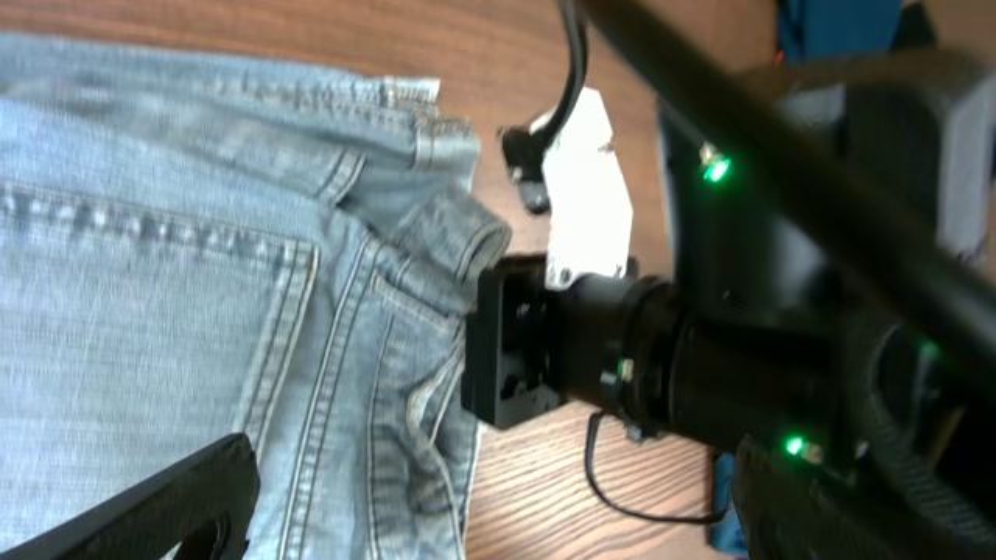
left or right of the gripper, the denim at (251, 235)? left
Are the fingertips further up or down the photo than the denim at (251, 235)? down
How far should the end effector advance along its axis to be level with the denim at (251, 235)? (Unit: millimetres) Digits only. 153
